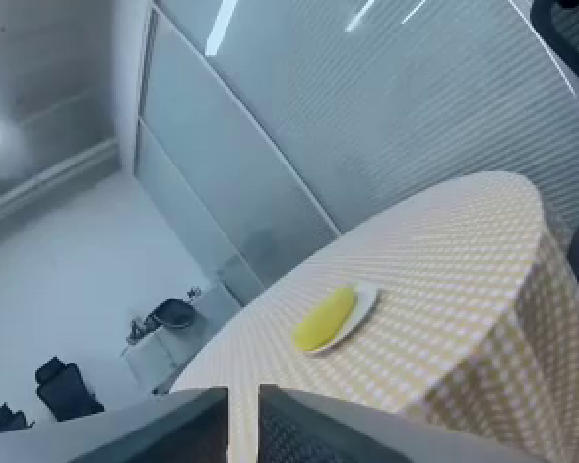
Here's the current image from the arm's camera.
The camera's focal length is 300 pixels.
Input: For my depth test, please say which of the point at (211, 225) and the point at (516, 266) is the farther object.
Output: point at (211, 225)
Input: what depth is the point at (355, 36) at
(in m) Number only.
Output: 0.87
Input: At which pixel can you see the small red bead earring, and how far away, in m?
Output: small red bead earring not found
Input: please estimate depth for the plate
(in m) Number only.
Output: 0.45
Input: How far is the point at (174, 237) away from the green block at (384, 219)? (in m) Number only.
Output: no green block in this image
